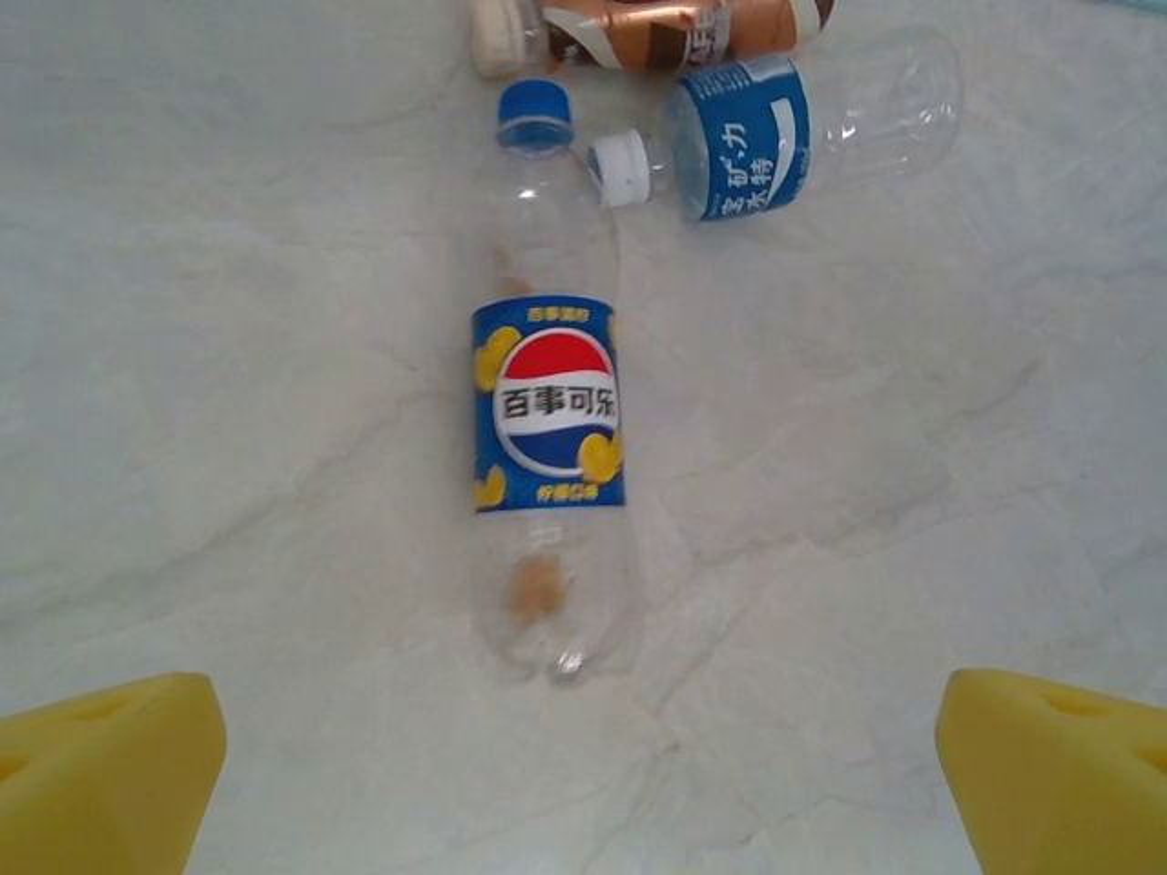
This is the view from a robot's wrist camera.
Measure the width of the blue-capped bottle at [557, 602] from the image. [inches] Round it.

2 inches

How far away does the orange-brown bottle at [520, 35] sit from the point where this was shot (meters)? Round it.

0.30 meters

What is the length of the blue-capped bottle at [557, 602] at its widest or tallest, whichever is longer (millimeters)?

246 millimeters

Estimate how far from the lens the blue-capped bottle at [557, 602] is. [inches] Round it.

12 inches

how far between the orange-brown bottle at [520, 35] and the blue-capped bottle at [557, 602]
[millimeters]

240 millimeters

